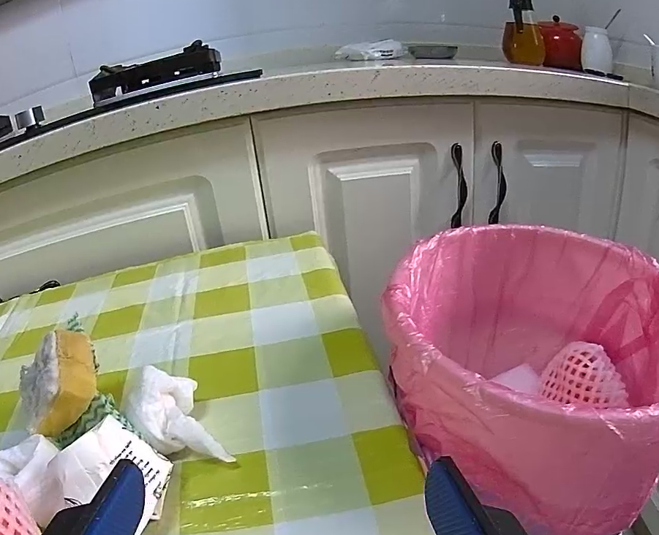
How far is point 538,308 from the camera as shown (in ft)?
1.32

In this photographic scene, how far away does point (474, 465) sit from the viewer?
0.751 feet

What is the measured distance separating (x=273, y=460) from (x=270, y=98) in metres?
0.39

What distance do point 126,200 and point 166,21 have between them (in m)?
0.65

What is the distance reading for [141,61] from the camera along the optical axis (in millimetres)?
946

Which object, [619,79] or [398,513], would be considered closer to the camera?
[398,513]

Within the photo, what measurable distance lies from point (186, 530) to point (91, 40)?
1.10 m

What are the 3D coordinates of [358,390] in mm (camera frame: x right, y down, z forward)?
(21, 88, 317)

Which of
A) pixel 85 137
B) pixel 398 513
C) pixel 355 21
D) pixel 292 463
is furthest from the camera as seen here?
pixel 355 21

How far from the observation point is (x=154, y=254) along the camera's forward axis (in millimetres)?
574

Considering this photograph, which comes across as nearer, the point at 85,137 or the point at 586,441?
the point at 586,441

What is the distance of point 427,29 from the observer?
1045mm

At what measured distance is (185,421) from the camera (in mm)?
256

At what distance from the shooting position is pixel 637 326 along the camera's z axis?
318 millimetres

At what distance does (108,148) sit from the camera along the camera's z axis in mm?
494

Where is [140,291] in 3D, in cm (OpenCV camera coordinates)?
(-21.5, 2.2, 48.6)

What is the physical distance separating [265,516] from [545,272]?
12.48 inches
